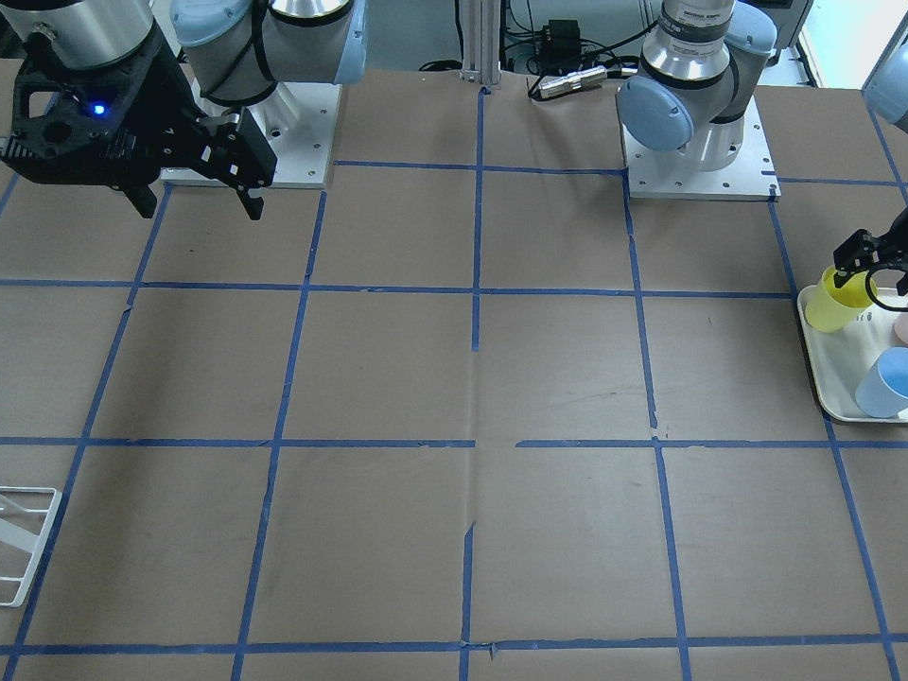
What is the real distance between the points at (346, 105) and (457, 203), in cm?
30.4
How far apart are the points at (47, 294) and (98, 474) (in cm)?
30.8
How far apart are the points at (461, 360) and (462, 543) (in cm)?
24.7
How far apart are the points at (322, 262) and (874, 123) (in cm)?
99.5
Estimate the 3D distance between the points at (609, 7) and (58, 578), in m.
2.366
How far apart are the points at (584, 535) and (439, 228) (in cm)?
51.5
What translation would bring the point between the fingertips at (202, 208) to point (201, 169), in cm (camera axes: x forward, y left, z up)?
-6.7, -3.2, 1.6
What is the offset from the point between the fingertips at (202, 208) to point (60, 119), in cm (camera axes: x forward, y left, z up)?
-17.4, -0.1, 1.6
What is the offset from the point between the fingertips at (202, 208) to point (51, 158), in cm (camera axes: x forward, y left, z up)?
-18.1, -0.1, -0.8
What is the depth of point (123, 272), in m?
0.956
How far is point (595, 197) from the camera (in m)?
1.073
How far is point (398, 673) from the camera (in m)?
0.718
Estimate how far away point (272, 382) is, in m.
0.880
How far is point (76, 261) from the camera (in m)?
0.957
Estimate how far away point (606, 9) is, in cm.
237.3
